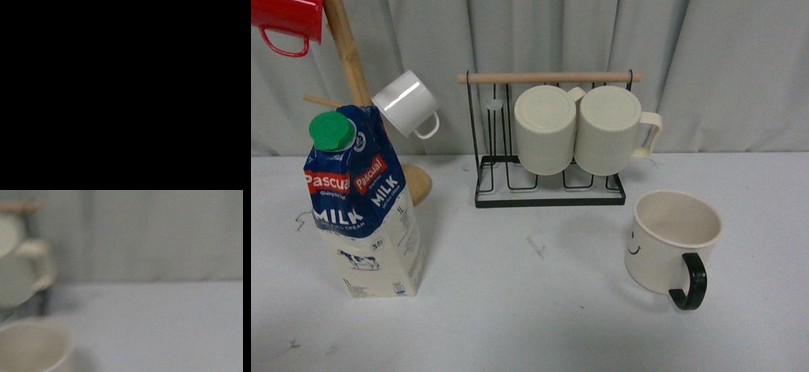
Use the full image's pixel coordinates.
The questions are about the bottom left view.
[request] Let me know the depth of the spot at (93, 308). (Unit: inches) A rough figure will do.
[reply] 23in
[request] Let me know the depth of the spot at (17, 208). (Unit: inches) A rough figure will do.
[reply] 19in
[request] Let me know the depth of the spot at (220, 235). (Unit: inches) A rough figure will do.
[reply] 24in
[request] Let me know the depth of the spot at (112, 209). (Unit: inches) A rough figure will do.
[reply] 22in
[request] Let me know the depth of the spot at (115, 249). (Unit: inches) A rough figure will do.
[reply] 24in
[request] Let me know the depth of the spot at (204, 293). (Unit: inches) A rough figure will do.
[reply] 25in
